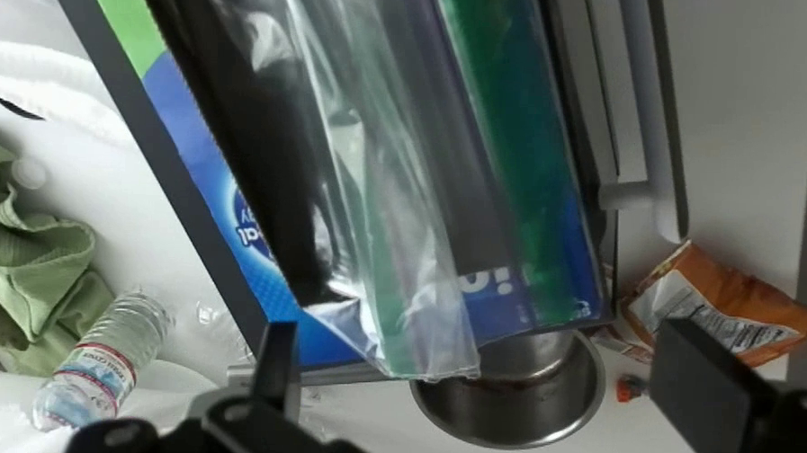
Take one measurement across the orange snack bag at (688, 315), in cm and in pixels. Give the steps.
Physical span: about 11.7 cm
Endpoints: (636, 287), (775, 361)
Span in the image = sqrt((775 - 636)^2 + (361 - 287)^2) = 157 px
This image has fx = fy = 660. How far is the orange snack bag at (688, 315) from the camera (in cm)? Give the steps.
Depth = focal length * physical span / span in the image = 660 * 11.7 / 157 = 49.2 cm
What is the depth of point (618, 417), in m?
0.621
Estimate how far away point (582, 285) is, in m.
0.228
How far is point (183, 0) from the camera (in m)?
0.200
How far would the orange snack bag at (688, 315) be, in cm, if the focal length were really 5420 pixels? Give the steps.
Depth = focal length * physical span / span in the image = 5420 * 11.7 / 157 = 403.9 cm
